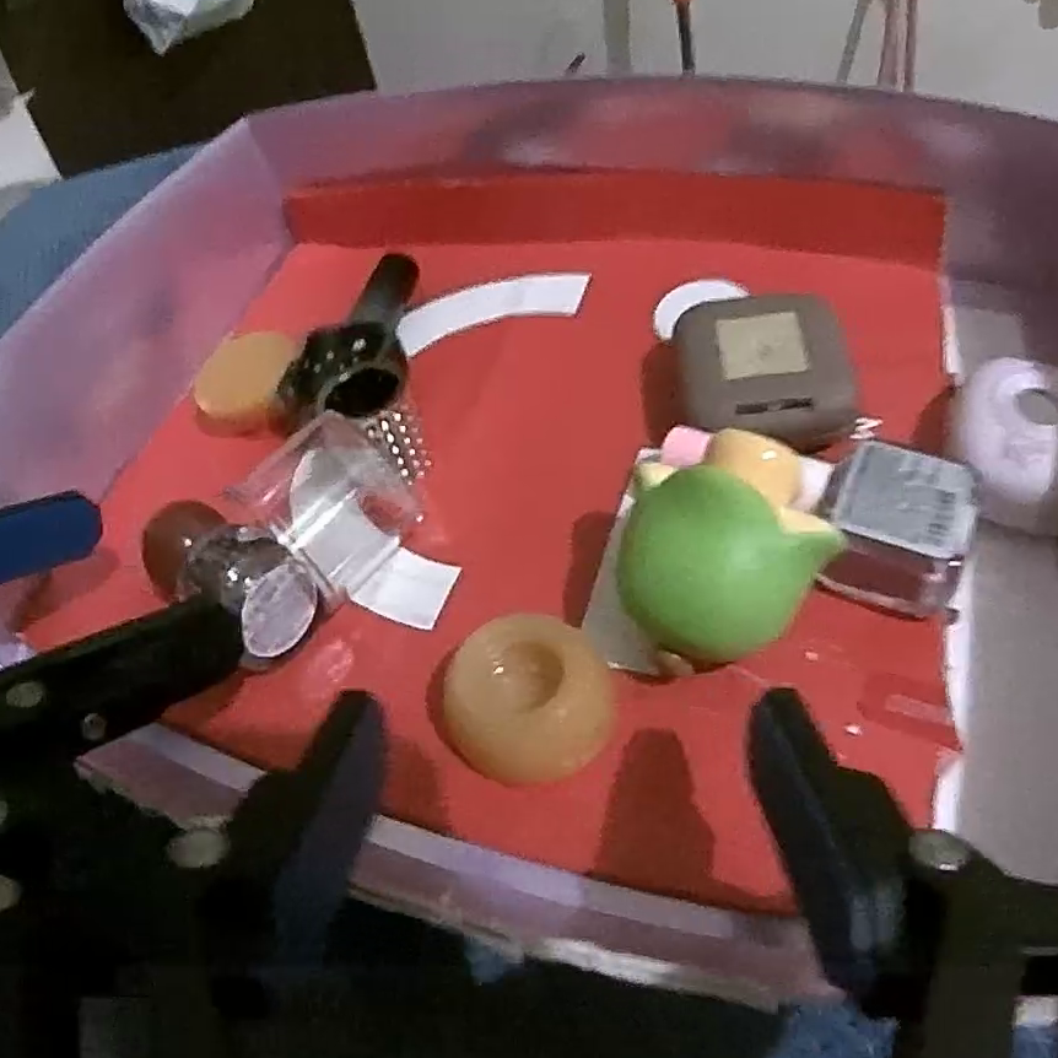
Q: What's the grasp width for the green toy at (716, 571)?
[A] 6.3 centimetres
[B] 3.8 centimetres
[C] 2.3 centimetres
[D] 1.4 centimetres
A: B
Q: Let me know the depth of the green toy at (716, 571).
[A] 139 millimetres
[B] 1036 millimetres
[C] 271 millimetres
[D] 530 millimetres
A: A
